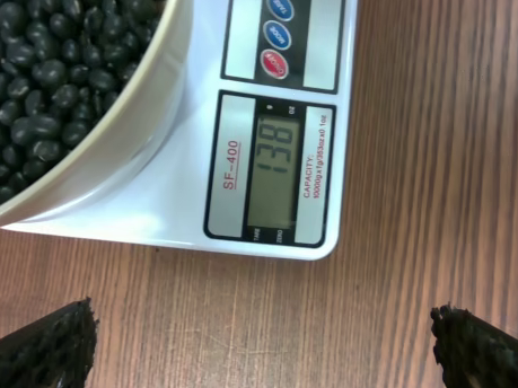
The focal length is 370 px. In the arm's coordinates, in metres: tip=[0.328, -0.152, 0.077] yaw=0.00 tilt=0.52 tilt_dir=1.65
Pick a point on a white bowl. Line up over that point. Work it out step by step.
White bowl: pixel (135, 121)
Spot straight below the gripper: (280, 274)
Gap right in the picture ≈ -0.038 m
Gap up in the picture ≈ 0.053 m
Picture right, in the arm's axes = (cos(yaw), sin(yaw)) = (cos(0.00), sin(0.00)) = (1.000, 0.000)
Picture up, in the arm's axes = (-sin(yaw), cos(yaw)) = (0.000, 1.000)
Move = gap right * picture right + gap up * picture up = -0.038 * (1.000, 0.000) + 0.053 * (0.000, 1.000) = (-0.038, 0.053) m
Target = tip + move = (0.328, -0.152) + (-0.038, 0.053) = (0.290, -0.099) m
Distance to move = sqrt((-0.038)^2 + 0.053^2) = 0.065 m
Lined up already (within 0.02 m)? 0.065 >= 0.02, so no
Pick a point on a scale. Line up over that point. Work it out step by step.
Scale: pixel (236, 188)
Spot straight below the gripper: (280, 274)
Gap right in the picture ≈ -0.020 m
Gap up in the picture ≈ 0.041 m
Picture right, in the arm's axes = (cos(yaw), sin(yaw)) = (cos(0.00), sin(0.00)) = (1.000, 0.000)
Picture up, in the arm's axes = (-sin(yaw), cos(yaw)) = (0.000, 1.000)
Move = gap right * picture right + gap up * picture up = -0.020 * (1.000, 0.000) + 0.041 * (0.000, 1.000) = (-0.020, 0.041) m
Target = tip + move = (0.328, -0.152) + (-0.020, 0.041) = (0.308, -0.111) m
Distance to move = sqrt((-0.020)^2 + 0.041^2) = 0.046 m
Lined up already (within 0.02 m)? 0.046 >= 0.02, so no
